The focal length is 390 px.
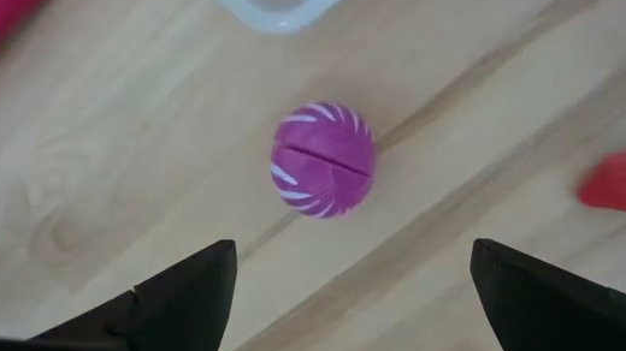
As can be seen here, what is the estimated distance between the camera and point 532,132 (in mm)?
202

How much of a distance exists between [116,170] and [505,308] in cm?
21.6

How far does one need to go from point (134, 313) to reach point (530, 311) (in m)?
0.08

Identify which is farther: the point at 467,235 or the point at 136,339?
the point at 467,235

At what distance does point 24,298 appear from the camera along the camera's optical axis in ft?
0.83

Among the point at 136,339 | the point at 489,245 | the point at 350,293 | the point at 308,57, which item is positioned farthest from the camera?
the point at 350,293

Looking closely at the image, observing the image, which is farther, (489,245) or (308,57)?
(308,57)

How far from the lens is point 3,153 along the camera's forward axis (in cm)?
23.5

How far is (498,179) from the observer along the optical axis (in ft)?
0.68

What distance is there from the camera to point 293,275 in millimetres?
230

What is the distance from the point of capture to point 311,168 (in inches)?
6.73

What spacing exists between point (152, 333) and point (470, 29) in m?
0.20

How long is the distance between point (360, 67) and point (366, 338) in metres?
0.16

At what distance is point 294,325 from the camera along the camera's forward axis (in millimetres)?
236

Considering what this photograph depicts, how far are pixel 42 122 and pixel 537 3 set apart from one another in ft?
0.90

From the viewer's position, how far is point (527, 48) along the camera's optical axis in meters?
0.20

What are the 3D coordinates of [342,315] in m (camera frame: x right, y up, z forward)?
(0.018, -0.085, 0.232)

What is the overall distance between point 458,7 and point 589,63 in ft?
0.24

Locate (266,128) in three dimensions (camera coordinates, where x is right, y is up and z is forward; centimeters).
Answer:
(-2.5, 2.6, 21.6)

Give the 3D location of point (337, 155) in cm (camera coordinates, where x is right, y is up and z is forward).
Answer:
(1.1, 0.9, 17.3)

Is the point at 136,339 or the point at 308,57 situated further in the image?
the point at 308,57

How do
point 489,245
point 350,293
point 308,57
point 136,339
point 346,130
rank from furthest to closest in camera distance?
point 350,293, point 308,57, point 346,130, point 489,245, point 136,339

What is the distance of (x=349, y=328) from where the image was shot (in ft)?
0.76
